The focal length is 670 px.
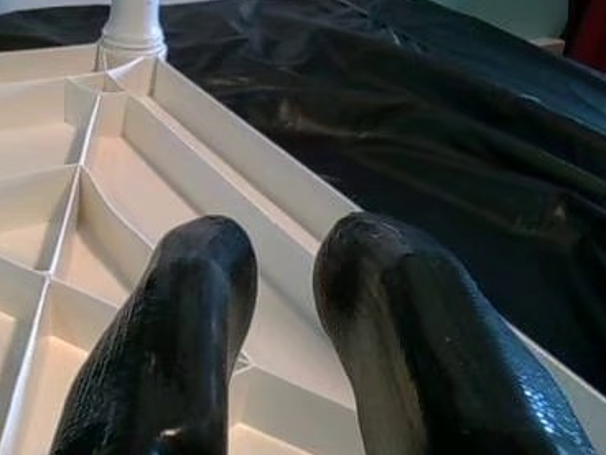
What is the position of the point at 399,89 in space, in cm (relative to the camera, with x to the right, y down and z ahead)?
(8.6, -12.4, 61.2)

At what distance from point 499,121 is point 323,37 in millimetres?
189

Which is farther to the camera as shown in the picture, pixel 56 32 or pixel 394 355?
pixel 56 32

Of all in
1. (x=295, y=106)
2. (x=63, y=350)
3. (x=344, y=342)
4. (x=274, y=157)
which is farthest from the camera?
(x=295, y=106)

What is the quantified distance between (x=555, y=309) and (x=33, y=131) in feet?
1.10

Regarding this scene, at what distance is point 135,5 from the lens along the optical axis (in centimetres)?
47.3

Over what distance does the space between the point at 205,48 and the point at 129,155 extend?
0.21 metres

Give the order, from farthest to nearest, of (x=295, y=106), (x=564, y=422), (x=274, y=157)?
(x=295, y=106)
(x=274, y=157)
(x=564, y=422)

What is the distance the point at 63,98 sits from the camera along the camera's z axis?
427 millimetres

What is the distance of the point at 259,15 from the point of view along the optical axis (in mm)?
704

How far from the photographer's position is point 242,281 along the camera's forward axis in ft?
0.29

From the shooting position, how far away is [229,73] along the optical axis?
0.55m

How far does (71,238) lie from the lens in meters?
0.31

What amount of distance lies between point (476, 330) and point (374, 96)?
20.31 inches

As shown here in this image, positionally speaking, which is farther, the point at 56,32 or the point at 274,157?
the point at 56,32

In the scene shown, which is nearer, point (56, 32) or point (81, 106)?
point (81, 106)

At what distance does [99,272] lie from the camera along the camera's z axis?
11.75 inches

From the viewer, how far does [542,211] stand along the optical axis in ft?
1.60

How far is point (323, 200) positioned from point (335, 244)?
0.934 ft

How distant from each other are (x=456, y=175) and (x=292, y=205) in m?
0.17

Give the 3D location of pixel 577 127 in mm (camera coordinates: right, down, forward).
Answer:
(230, -85, 590)

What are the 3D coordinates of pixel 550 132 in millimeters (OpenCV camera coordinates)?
(210, -82, 593)

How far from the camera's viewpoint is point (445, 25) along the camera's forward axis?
32.85 inches
